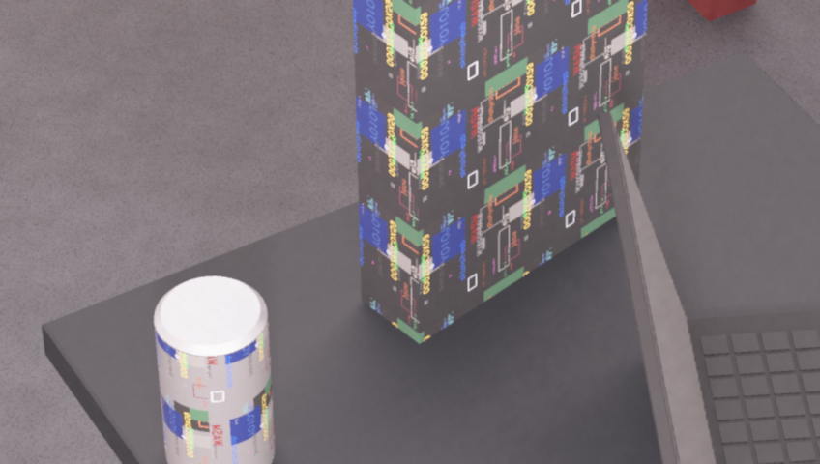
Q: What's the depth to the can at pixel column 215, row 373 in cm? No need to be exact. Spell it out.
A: one hundred ninety-one centimetres
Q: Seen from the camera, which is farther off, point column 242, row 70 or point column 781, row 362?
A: point column 242, row 70
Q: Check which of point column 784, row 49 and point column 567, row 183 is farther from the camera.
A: point column 784, row 49
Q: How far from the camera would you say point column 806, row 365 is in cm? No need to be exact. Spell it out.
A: two hundred four centimetres
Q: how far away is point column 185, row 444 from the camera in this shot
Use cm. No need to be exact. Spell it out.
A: one hundred ninety-six centimetres
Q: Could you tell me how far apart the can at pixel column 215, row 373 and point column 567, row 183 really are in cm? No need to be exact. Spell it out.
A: thirty centimetres
